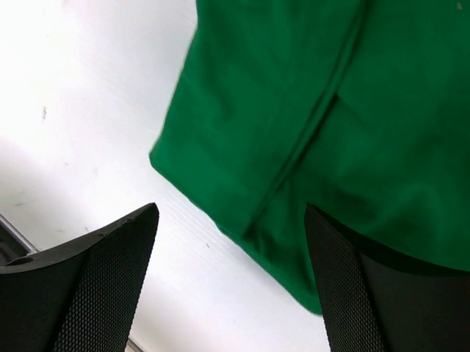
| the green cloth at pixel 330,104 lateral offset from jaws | Right: 55 mm. |
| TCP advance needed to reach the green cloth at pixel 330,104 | 52 mm. |
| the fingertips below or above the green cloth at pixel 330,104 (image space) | Below. |
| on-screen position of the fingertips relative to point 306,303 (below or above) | Above. |
